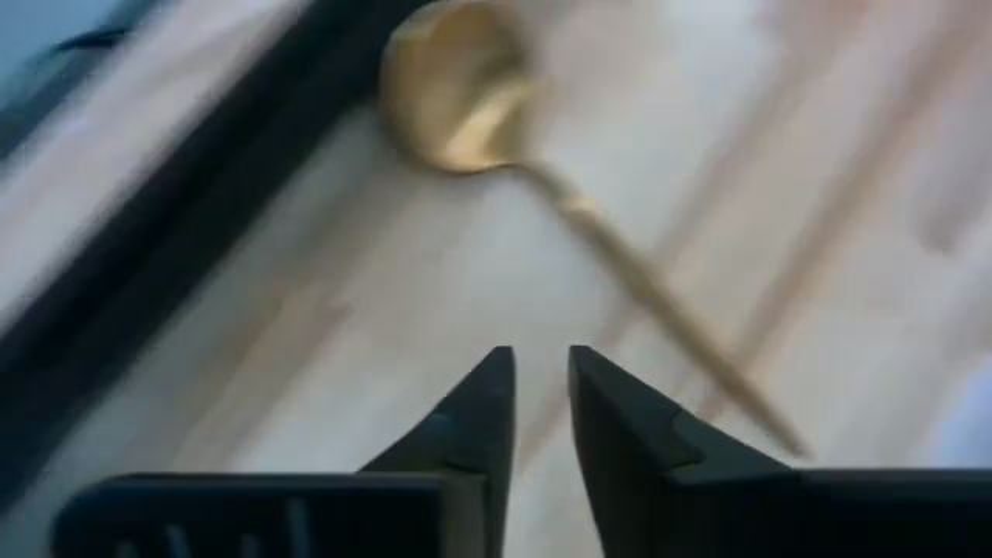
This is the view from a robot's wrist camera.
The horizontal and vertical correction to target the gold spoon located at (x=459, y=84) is 0.019 m left and 0.059 m up.
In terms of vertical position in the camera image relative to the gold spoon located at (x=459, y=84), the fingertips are further down.
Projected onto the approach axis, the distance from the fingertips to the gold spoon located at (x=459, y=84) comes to 0.025 m.
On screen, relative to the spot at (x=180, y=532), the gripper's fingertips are higher.
